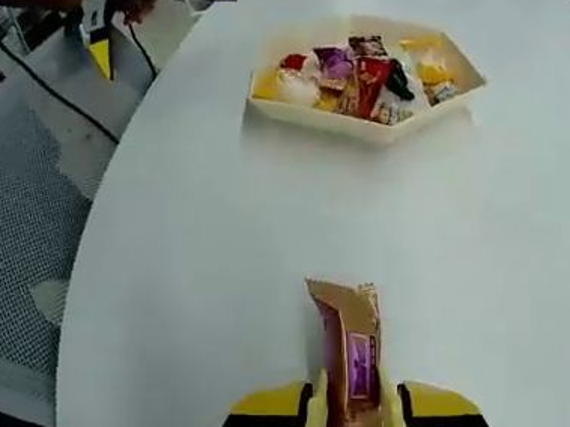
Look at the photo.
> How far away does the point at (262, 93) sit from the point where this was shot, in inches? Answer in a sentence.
The point at (262, 93) has a depth from the camera of 9.5 inches.
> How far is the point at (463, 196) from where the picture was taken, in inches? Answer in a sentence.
The distance between the lens and the point at (463, 196) is 7.6 inches.
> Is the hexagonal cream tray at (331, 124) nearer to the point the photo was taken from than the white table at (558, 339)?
No
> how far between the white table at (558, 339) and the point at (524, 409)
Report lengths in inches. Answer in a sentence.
The real-world distance between the white table at (558, 339) and the point at (524, 409) is approximately 2.0 inches.
